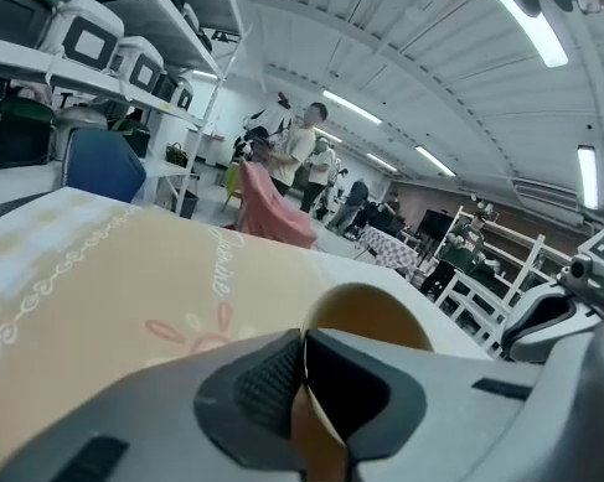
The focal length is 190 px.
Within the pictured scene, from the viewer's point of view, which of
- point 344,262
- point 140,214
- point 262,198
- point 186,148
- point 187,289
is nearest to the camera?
point 187,289

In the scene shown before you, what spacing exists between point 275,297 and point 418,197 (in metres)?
6.126

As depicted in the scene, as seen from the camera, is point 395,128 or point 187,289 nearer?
point 187,289

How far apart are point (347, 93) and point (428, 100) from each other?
5.553 feet

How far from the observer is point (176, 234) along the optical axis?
232mm

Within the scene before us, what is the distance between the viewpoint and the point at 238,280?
20.9 cm

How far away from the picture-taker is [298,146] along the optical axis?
1.692m

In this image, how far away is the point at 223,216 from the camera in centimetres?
253.9

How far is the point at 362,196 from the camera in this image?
13.592 ft

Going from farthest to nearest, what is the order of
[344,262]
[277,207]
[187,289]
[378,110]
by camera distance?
1. [378,110]
2. [277,207]
3. [344,262]
4. [187,289]

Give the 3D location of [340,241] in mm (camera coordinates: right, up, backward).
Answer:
(822, 0, -3953)

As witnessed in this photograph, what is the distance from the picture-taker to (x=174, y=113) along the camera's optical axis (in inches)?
35.01

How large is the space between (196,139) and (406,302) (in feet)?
5.973

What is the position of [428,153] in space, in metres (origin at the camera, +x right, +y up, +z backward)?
(2.691, 1.862, -3.324)

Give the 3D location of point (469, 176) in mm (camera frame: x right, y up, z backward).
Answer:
(4304, 1642, -3732)

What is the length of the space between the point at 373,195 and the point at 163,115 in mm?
5208

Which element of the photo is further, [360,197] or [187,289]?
[360,197]

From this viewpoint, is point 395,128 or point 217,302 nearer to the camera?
point 217,302

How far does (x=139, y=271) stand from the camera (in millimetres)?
146

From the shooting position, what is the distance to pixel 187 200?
1.703 m

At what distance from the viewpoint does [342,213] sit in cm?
443.2

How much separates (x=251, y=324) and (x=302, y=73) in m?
4.594

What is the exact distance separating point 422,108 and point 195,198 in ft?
12.346
